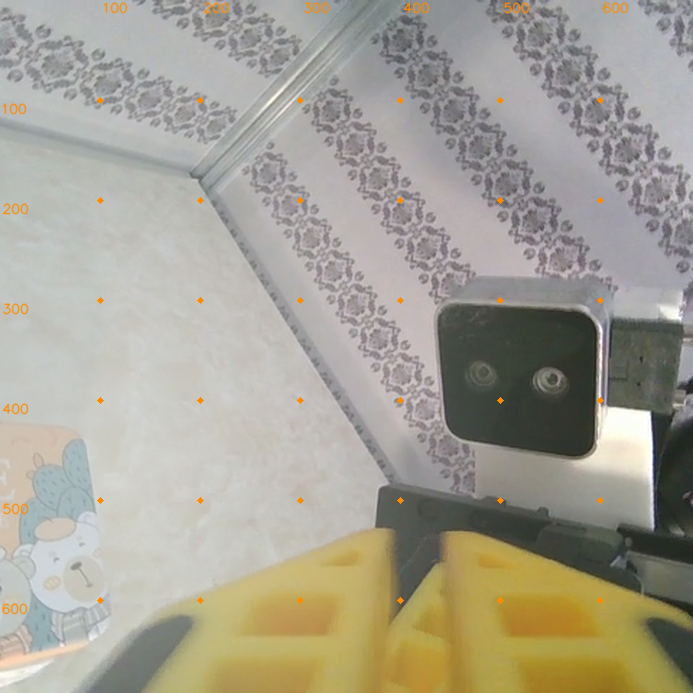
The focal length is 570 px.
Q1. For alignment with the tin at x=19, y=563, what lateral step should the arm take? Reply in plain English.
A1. About 20.4cm left.

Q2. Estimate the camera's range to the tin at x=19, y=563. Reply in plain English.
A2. Depth: 28.9cm.

